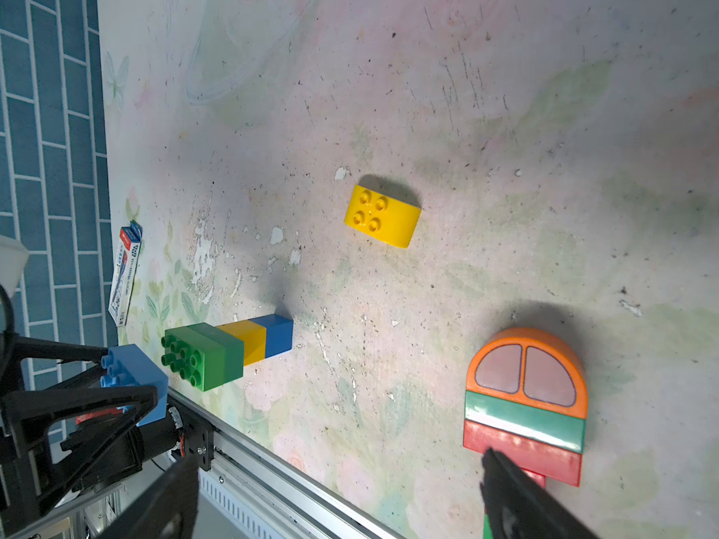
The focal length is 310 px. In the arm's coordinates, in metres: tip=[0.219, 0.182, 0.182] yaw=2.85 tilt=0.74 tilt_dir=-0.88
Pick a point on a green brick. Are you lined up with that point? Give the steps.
Green brick: pixel (546, 426)
Going straight down, the gripper lands at: (476, 347)
Error right in the picture ≈ 0.046 m
Error up in the picture ≈ -0.028 m
Picture right, in the arm's axes = (cos(yaw), sin(yaw)) = (cos(2.85), sin(2.85)) = (-0.958, 0.287)
Picture up, in the arm's axes = (-sin(yaw), cos(yaw)) = (-0.287, -0.958)
Move = error right * picture right + error up * picture up = 0.046 * (-0.958, 0.287) + (-0.028) * (-0.287, -0.958) = (-0.036, 0.040) m
Target = tip + move = (0.219, 0.182) + (-0.036, 0.040) = (0.183, 0.222) m
Distance to move = sqrt((-0.036)^2 + 0.040^2) = 0.054 m
Lined up (within 0.02 m)? 0.054 >= 0.02, so no
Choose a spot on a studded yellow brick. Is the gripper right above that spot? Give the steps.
Studded yellow brick: pixel (382, 217)
Going straight down, the gripper lands at: (476, 347)
Error right in the picture ≈ -0.068 m
Error up in the picture ≈ 0.089 m
Picture right, in the arm's axes = (cos(yaw), sin(yaw)) = (cos(2.85), sin(2.85)) = (-0.958, 0.287)
Picture up, in the arm's axes = (-sin(yaw), cos(yaw)) = (-0.287, -0.958)
Move = error right * picture right + error up * picture up = -0.068 * (-0.958, 0.287) + 0.089 * (-0.287, -0.958) = (0.040, -0.105) m
Target = tip + move = (0.219, 0.182) + (0.040, -0.105) = (0.259, 0.077) m
Distance to move = sqrt(0.040^2 + (-0.105)^2) = 0.112 m
Lined up (within 0.02 m)? 0.112 >= 0.02, so no
